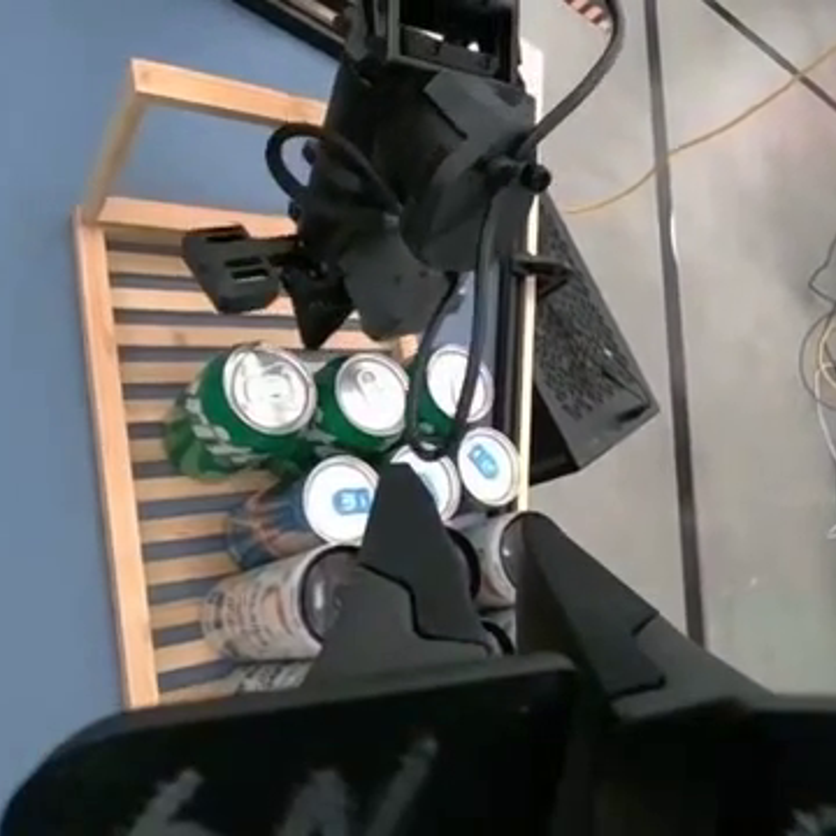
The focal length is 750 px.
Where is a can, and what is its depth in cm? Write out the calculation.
Position in the image: (247, 405)
Opposite edges: (217, 359), (257, 463)
Apparent size = sqrt((257 - 217)**2 + (463 - 359)**2) = 111 px
True size ~ 6.4 cm
Distance = focal length * true size / apparent size = 750 * 6.4 / 111 = 43.2 cm
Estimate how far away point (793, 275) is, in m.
2.944
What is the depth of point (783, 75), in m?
3.432
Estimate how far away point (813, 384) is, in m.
2.829
